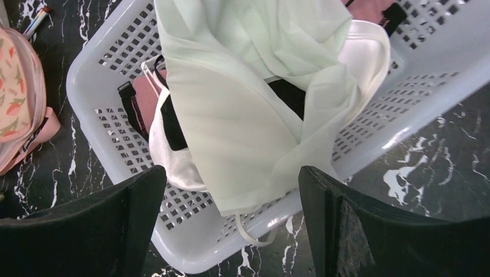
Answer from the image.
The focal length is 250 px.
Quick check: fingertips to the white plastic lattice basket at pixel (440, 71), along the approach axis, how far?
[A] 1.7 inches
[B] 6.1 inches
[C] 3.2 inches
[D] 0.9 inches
[C] 3.2 inches
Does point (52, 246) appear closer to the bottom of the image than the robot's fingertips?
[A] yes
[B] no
[A] yes
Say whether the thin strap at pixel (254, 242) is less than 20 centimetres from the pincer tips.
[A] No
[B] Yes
[B] Yes
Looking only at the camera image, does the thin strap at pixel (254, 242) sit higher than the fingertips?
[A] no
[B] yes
[A] no
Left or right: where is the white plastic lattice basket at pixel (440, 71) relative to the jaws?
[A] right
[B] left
[A] right
